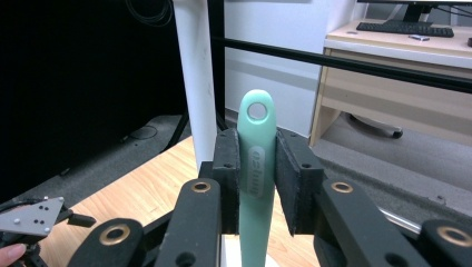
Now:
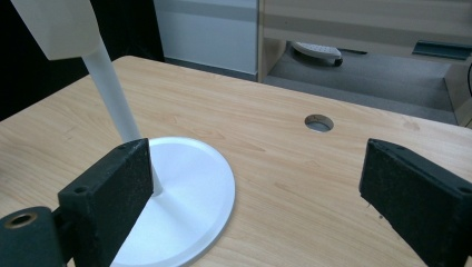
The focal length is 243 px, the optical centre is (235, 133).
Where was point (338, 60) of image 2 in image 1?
[398, 133]
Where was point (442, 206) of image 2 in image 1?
on the gripper
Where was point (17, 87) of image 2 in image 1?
[102, 125]
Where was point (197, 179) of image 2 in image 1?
out of view
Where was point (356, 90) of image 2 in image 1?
[417, 169]
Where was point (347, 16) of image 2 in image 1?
[413, 99]
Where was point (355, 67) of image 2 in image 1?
[417, 142]
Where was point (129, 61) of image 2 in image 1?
hidden
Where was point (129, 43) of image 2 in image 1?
hidden
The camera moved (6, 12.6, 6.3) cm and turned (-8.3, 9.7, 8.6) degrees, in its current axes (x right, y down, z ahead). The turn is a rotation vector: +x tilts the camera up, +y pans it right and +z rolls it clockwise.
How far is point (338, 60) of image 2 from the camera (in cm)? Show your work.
Same point in image 1: (398, 133)
Lens distortion: small
With the camera's turn undone = (398, 133) rotated by (8.3, -9.7, -8.6) degrees = (342, 79)
Shift in y = 79 − 60 = 19 px
Pixels from centre = 79 − 133 = -54 px
Depth = (focal length × move down − pixels from centre × move ahead) / shift = (243 × 12.6 − (-54) × 6.3) / 19 = (3061.8 − (-340.2)) / 19 = 3402 / 19 = 179.1 cm
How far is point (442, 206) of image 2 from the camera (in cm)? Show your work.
Same point in image 1: it moves with the camera, so can't triangulate
Depth ≈ 6.3 cm
